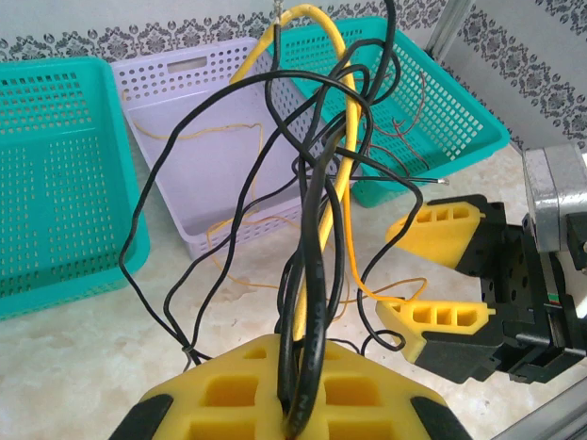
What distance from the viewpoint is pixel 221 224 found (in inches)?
17.42

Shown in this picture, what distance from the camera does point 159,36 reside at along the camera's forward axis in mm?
600

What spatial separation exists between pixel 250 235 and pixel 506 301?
0.322 metres

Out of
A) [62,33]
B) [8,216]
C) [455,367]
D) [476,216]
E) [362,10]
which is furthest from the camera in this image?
[362,10]

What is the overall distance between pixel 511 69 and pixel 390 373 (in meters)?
0.868

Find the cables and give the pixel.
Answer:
(312, 293)

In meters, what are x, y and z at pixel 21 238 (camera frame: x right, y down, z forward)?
(-0.346, 0.024, 0.462)

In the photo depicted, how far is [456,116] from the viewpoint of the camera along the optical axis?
61.5 cm

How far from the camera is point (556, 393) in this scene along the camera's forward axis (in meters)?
0.463

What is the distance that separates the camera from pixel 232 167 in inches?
22.70

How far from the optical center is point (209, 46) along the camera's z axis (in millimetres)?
602

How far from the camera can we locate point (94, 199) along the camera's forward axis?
50.9 cm

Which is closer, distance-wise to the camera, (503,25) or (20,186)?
(20,186)

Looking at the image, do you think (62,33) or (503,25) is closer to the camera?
(62,33)

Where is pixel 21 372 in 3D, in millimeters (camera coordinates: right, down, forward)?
(-291, 163, 387)

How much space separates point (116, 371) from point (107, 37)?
1.602 ft

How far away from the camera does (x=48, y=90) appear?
0.514 metres

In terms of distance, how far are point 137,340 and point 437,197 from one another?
491 millimetres
